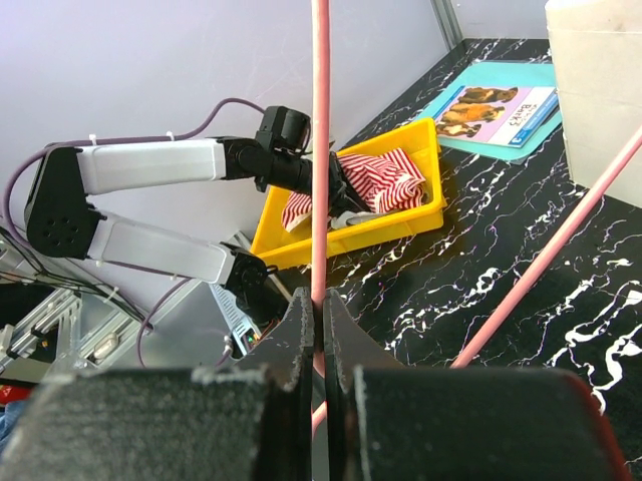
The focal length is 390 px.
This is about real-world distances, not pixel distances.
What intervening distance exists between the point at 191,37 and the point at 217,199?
33.1 cm

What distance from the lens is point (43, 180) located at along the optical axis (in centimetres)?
41.7

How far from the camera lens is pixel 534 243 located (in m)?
0.53

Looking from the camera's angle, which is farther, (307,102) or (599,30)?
(307,102)

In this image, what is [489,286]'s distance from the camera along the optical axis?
0.53m

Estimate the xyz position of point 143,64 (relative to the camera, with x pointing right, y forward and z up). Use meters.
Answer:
(-0.335, 0.719, 0.334)

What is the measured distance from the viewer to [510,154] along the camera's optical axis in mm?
656

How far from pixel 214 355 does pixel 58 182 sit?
0.41 m

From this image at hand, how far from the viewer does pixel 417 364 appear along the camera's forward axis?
50.8 centimetres

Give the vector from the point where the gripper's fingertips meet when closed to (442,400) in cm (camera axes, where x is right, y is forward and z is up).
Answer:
(1.1, -11.7, 0.7)

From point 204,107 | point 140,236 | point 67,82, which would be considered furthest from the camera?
point 204,107

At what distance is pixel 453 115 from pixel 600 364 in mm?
556

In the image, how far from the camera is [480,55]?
0.90 m

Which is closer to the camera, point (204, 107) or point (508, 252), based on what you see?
point (508, 252)

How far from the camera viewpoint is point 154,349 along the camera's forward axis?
2.709 feet

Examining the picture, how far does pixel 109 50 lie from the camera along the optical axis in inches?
27.06

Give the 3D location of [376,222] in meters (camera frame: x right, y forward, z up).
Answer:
(0.082, 0.622, 0.034)

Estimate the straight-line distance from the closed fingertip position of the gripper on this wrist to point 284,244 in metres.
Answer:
0.68

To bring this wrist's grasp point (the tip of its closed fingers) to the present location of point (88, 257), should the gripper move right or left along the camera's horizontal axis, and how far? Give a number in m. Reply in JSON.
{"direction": "left", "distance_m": 0.281}

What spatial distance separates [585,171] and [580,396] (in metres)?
0.60

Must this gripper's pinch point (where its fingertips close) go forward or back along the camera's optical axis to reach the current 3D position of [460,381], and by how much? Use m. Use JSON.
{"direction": "back", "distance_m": 0.116}

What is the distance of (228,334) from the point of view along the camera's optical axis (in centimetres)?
73.4

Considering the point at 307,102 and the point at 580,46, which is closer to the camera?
the point at 580,46

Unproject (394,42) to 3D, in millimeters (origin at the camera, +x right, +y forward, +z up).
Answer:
(168, 936, 486)

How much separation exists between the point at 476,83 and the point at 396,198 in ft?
1.29

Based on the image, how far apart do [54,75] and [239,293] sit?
494 millimetres

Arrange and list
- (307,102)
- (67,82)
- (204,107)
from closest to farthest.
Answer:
(67,82), (204,107), (307,102)
